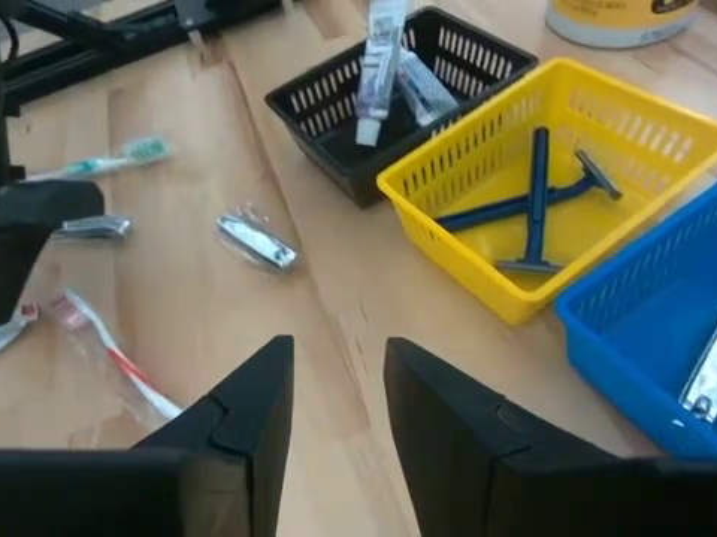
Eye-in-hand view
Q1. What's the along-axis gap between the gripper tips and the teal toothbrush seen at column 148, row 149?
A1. 0.341 metres

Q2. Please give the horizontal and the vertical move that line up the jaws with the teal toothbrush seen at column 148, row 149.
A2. left: 0.147 metres, then up: 0.007 metres

